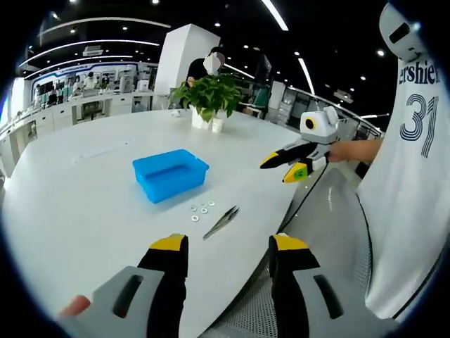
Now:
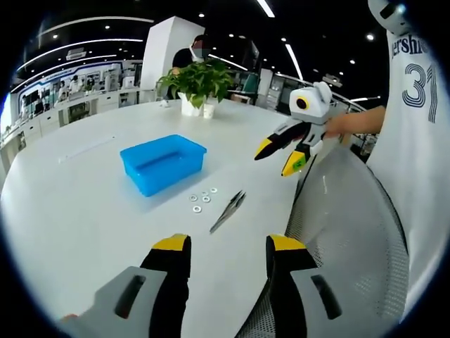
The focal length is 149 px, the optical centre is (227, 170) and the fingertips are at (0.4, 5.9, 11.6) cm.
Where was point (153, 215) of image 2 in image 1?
[156, 221]
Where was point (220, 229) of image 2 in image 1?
[213, 237]
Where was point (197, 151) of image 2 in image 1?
[200, 167]
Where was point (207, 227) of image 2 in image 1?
[201, 234]
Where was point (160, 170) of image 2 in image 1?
[166, 183]
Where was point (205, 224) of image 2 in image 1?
[200, 232]
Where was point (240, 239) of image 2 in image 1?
[229, 247]
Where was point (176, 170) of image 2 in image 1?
[181, 182]
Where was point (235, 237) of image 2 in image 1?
[224, 246]
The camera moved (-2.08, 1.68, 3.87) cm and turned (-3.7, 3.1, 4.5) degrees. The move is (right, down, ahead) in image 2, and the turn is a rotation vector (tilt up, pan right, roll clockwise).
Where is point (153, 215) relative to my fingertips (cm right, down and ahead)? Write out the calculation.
Match in image 1: (156, 221)
Lens distortion: too large to triangulate
Depth by eye ≈ 21.4 cm
Right of the camera ≈ -12.1 cm
Down from the camera ≈ 7.3 cm
From the fingertips = (right, down, depth) − fingertips = (-12.1, 7.3, 21.4) − (0.4, 5.9, 11.6) = (-12.5, 1.4, 9.8) cm
Between the fingers? no
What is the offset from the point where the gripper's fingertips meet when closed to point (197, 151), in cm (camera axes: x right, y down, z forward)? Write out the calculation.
Match in image 1: (200, 167)
Lens distortion: small
Without the rotation = (200, 167) rotated by (3.7, -3.1, -4.5) degrees = (191, 160)
Disparity in y = 160 − 151 = 9 px, too small to triangulate
Depth by eye ≈ 34.4 cm
Right of the camera ≈ -7.2 cm
Down from the camera ≈ -4.4 cm
From the fingertips = (right, down, depth) − fingertips = (-7.2, -4.4, 34.4) − (0.4, 5.9, 11.6) = (-7.6, -10.3, 22.8) cm
Between the fingers? no
